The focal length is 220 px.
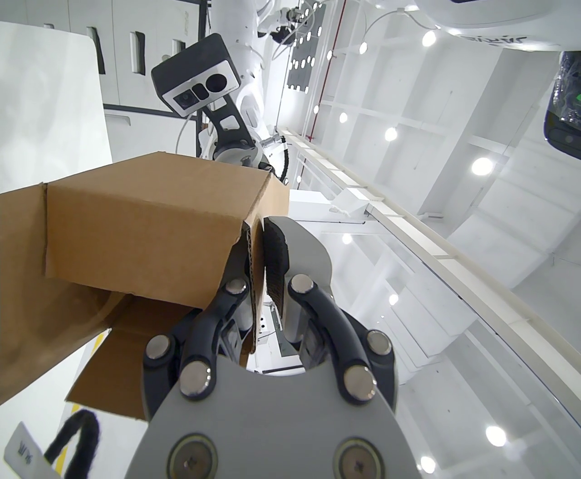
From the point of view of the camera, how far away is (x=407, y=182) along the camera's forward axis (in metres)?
5.08

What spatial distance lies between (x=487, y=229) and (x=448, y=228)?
36.12 inches

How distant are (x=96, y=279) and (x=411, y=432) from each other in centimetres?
797.6

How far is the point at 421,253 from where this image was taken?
371.7 cm

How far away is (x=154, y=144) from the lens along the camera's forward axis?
33.78 inches

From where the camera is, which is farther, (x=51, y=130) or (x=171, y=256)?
(x=51, y=130)

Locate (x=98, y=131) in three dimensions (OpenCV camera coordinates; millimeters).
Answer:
(-432, -253, 511)

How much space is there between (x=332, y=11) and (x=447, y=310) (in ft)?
28.25

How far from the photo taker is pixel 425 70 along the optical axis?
4.49m

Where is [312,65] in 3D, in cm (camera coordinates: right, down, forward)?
(115.5, -572.3, 704.2)

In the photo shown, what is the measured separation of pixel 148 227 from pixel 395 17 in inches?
310.88

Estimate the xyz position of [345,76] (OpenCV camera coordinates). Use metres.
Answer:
(2.109, -4.937, 6.490)

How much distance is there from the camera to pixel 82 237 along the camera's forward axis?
0.11 m

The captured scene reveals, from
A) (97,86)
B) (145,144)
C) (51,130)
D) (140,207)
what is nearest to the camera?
(140,207)

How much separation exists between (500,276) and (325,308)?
5.24 metres

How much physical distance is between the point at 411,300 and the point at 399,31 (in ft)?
21.01

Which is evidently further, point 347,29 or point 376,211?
point 347,29

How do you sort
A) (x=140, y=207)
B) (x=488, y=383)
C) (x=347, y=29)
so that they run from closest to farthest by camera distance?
1. (x=140, y=207)
2. (x=488, y=383)
3. (x=347, y=29)

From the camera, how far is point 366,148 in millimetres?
6109

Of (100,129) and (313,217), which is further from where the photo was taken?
(313,217)

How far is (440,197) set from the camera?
4657 mm

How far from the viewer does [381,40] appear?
17.536ft

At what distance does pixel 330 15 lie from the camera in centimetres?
621.8
